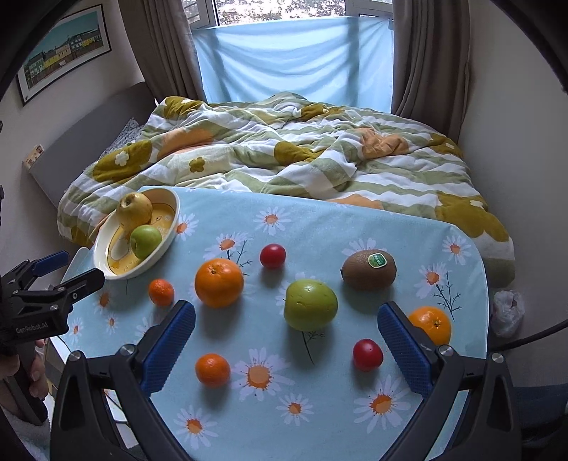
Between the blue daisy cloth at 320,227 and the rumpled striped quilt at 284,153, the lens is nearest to the blue daisy cloth.
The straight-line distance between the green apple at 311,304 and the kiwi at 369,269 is 7.9 centimeters.
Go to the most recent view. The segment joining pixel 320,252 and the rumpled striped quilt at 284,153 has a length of 51.9 centimeters.
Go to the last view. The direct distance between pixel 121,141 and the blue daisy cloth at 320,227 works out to 140.5 centimeters.
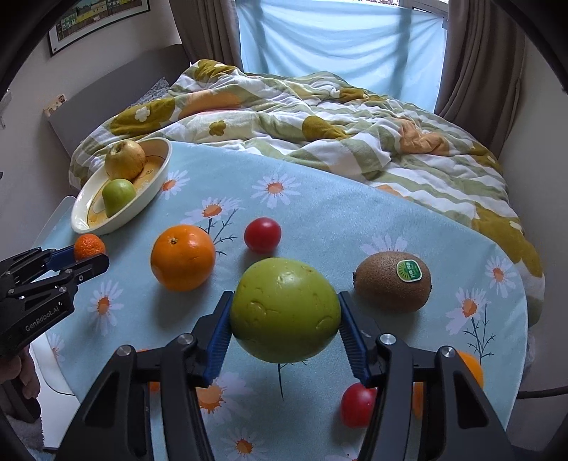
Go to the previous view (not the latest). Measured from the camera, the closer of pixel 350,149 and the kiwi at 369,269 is the kiwi at 369,269.
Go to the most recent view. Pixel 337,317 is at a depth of 9.6 centimeters.
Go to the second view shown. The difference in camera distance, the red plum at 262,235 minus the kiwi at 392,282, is 4.2 centimeters.
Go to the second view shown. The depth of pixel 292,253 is 19.7 centimeters.
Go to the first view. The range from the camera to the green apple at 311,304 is 19.3 centimeters.
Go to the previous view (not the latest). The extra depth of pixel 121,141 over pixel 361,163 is 26.4 centimeters.
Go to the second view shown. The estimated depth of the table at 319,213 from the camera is 22.0 centimeters.
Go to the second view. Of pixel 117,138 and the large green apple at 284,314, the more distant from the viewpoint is pixel 117,138.
